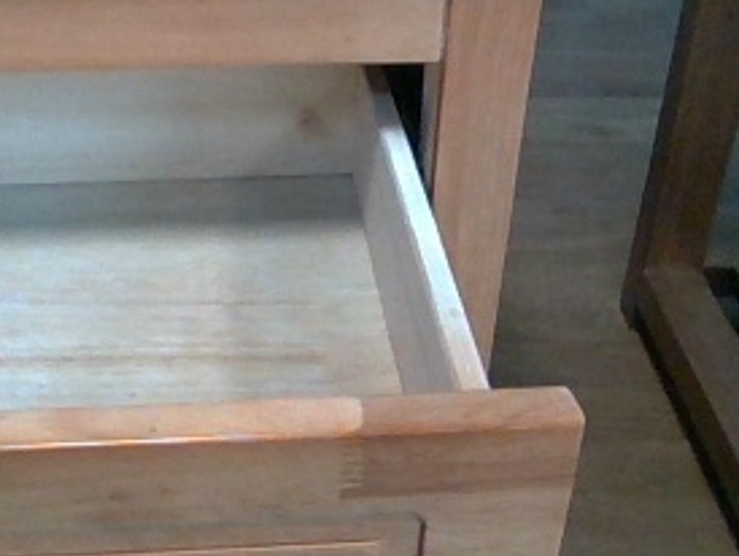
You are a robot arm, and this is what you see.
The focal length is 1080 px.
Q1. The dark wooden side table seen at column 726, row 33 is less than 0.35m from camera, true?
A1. Nope

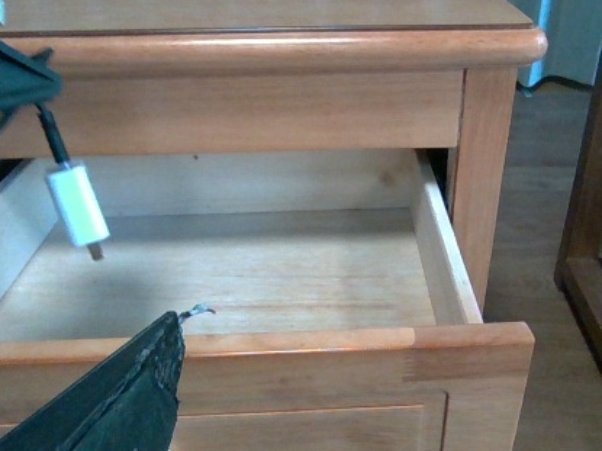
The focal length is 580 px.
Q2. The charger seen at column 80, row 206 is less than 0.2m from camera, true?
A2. Nope

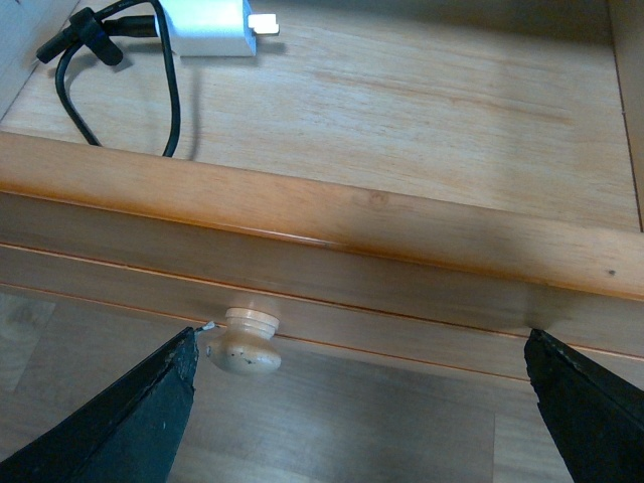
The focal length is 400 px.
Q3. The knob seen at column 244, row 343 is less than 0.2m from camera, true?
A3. Yep

